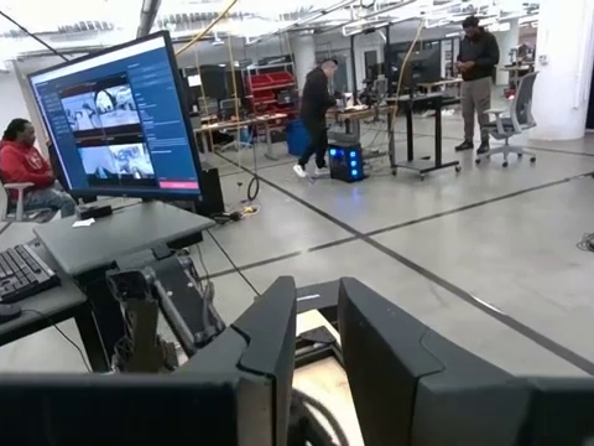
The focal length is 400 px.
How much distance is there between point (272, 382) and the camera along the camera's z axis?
2.50 inches

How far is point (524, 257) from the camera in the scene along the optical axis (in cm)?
300.7

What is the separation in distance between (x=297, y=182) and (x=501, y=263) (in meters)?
3.025

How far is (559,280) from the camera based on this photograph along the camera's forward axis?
105.46 inches

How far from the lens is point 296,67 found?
5.901 m

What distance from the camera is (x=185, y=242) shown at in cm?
122.6

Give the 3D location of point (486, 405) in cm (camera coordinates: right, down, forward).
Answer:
(2.0, 1.9, 4.2)

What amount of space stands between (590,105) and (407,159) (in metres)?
2.678

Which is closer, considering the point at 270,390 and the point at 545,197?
the point at 270,390

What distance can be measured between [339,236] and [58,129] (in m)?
2.695

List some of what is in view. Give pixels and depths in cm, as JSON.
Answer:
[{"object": "monitor", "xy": [111, 118], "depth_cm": 112.8}]

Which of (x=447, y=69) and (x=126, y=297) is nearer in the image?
(x=126, y=297)

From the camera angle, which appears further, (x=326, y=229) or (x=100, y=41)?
(x=100, y=41)

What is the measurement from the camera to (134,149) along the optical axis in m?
1.130

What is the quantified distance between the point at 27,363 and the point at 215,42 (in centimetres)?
476.2

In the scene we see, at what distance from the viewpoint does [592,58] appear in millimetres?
5449

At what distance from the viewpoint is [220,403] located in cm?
3.5

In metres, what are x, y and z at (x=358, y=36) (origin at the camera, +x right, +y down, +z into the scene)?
(0.855, -2.616, 5.671)
